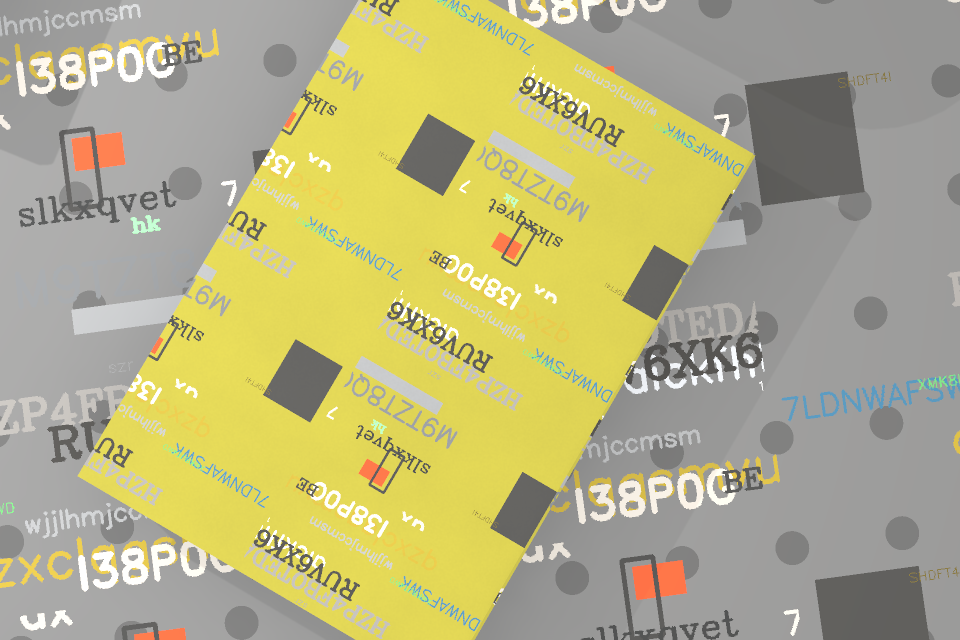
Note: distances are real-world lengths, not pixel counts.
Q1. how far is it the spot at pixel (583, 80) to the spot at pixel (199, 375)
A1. 6.3 inches

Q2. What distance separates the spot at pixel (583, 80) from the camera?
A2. 19.4 inches

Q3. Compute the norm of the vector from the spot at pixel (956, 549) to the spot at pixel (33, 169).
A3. 13.4 inches

